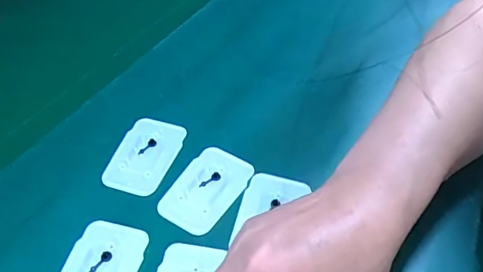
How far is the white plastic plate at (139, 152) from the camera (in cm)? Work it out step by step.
Edges: (165, 122), (123, 191)
True size ≈ 6.2 cm
Apparent size = √((165 - 123)² + (191 - 122)²) = 81 px
Focal length ≈ 440 px
Distance = focal length · true size / apparent size = 440 · 6.2 / 81 = 33.7 cm
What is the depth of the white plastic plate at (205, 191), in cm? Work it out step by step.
Edges: (233, 155), (176, 225)
True size ≈ 6.5 cm
Apparent size = √((233 - 176)² + (225 - 155)²) = 90 px
Distance = focal length · true size / apparent size = 440 · 6.5 / 90 = 31.8 cm
